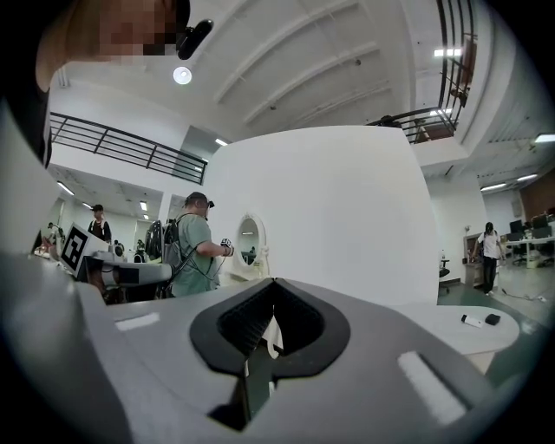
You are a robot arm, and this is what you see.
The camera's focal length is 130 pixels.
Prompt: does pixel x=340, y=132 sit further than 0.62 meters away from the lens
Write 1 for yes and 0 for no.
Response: 1

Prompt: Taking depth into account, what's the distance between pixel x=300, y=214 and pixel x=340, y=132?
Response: ~0.87 meters

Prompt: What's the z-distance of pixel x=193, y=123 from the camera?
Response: ~3.56 meters

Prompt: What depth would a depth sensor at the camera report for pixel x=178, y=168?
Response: ~3.10 meters

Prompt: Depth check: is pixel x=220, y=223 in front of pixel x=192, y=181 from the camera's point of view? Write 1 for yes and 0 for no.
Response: 1

